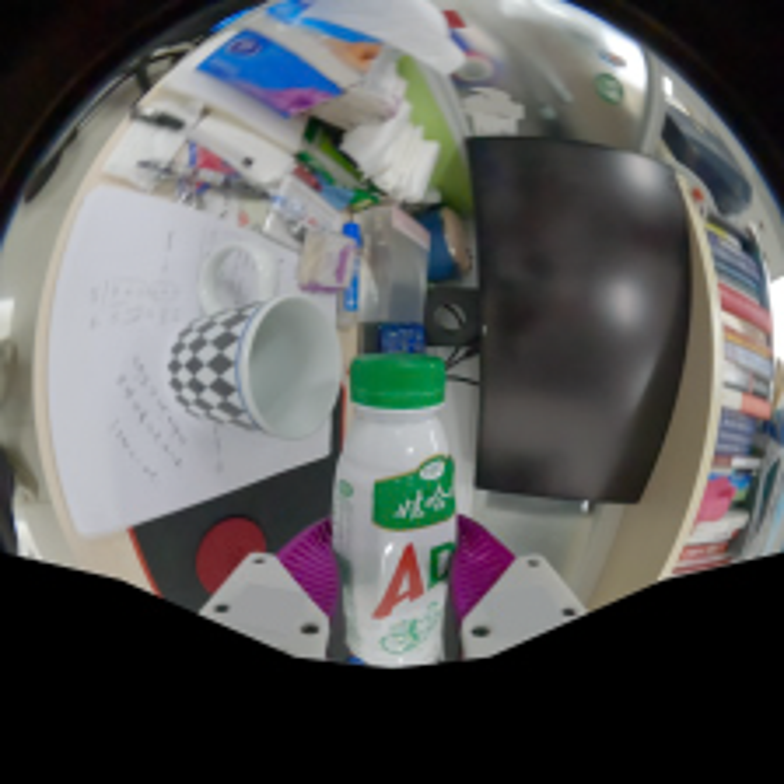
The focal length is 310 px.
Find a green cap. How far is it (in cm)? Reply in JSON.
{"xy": [397, 383], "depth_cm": 9.7}
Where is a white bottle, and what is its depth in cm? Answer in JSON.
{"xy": [393, 502], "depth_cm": 9.5}
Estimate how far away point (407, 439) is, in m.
0.10
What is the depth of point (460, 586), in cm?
8.1
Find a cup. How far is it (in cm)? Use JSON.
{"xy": [274, 365], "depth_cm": 19.5}
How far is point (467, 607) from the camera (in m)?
0.07
